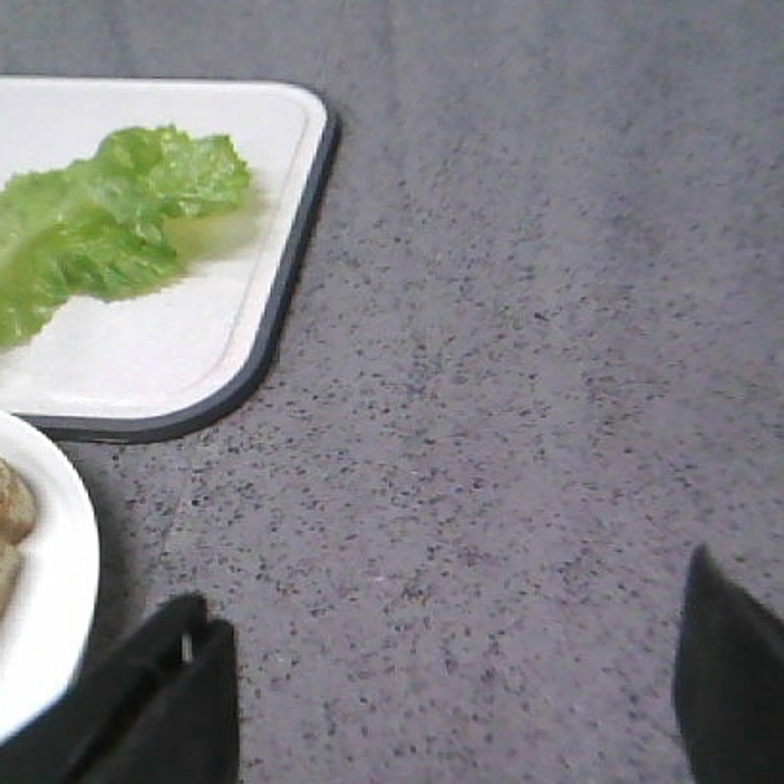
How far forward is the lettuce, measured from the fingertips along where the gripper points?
298mm
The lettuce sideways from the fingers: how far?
154mm left
